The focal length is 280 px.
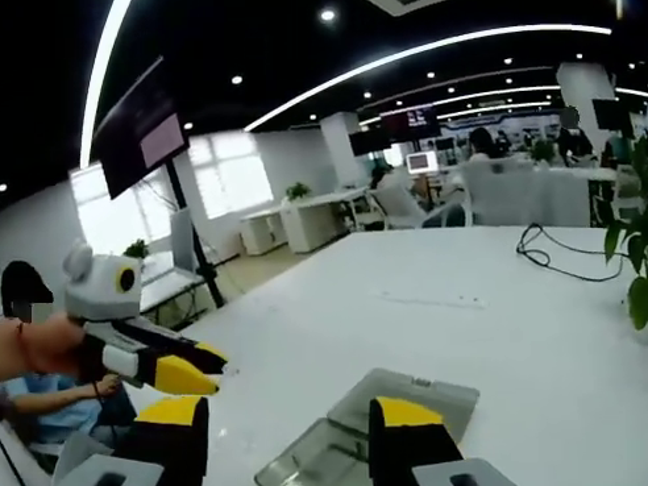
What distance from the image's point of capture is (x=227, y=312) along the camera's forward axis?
2.612ft

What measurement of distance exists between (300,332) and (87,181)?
201.69 inches

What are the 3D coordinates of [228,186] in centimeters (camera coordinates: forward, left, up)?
(525.7, 187.1, 116.7)

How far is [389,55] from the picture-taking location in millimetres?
3217

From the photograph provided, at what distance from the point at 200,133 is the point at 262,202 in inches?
77.58

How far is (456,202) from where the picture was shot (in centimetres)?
231.7

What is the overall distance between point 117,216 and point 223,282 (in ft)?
7.615

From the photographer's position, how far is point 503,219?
981 mm

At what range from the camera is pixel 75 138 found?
9.157 ft

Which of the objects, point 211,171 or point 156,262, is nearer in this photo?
point 156,262

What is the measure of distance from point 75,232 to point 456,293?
518.7 centimetres

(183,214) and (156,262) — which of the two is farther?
(156,262)

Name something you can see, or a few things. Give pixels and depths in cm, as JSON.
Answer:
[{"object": "box", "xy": [327, 478], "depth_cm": 23.2}]

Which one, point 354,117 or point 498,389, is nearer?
point 498,389

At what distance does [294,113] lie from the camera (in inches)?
223.88

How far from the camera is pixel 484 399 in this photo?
0.929 ft

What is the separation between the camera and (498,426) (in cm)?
23.4

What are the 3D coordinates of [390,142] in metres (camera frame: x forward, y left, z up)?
(2.704, -0.703, 1.040)
